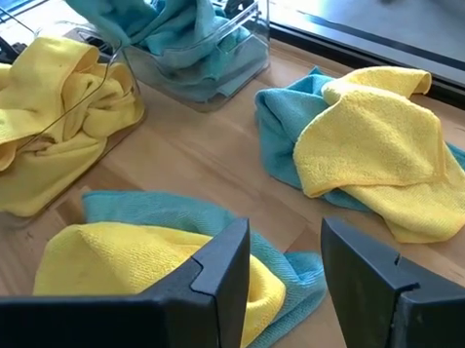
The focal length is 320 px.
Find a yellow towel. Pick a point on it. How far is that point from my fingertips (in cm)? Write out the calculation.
Where the fingertips would meet: pixel (290, 229), depth: about 10.9 cm
Yellow towel: pixel (371, 150), depth: about 29.7 cm
Ahead = object depth - fingertip depth = 29.7 - 10.9 = 18.8 cm
Right of the fingertips: about 9.5 cm
Down from the fingertips: about -4.2 cm
Distance = sqrt(ahead^2 + right^2 + down^2) = sqrt(18.8^2 + 9.5^2 + (-4.2)^2) = 21.5 cm
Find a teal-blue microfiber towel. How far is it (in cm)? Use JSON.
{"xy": [168, 210], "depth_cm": 31.8}
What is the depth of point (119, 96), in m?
0.400
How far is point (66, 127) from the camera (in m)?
0.357
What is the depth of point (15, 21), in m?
0.656
